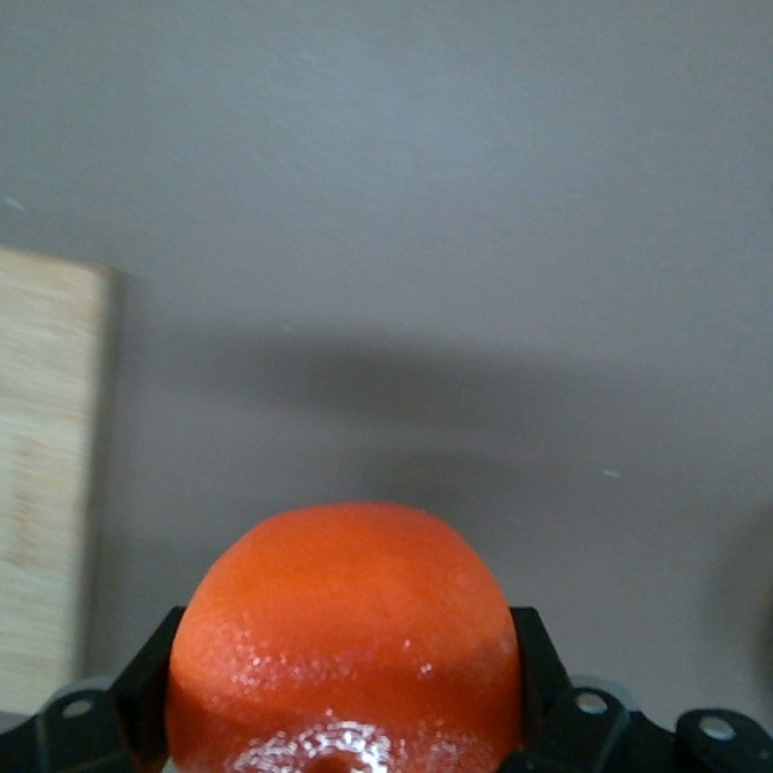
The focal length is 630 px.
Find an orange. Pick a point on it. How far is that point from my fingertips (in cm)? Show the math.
Where the fingertips would meet: at (354, 629), depth ≈ 16.4 cm
Orange: at (347, 640), depth ≈ 11.7 cm
Forward = object depth − fingertip depth = 11.7 − 16.4 = -4.7 cm
Right of the fingertips ≈ 0.2 cm
Down from the fingertips ≈ -1.6 cm
Straight-line distance = √(forward² + right² + down²) = √((-4.7)² + 0.2² + (-1.6)²) = 5.0 cm
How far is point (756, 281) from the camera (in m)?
0.294
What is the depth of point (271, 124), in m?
0.274
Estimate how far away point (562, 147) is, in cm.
27.9
